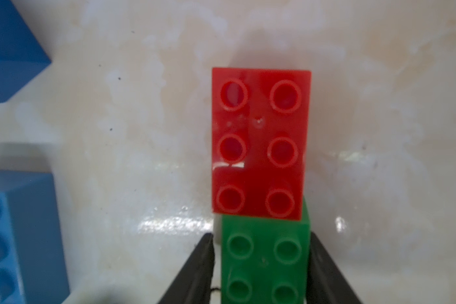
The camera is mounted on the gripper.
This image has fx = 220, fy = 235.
In the camera's picture, would you move the gripper up or down to point at the red brick at (261, 142)?
Up
Distance of the green brick at (263, 271) from the gripper fingertips?
1.8 cm
